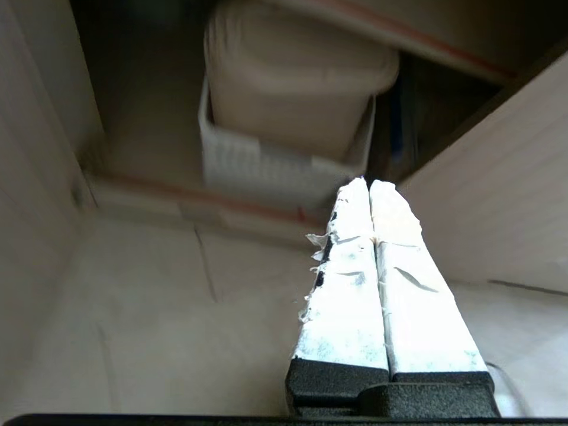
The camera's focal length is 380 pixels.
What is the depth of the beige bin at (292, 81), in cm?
49.8
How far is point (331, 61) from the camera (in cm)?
47.6
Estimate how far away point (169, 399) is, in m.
0.62
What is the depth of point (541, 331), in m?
0.97
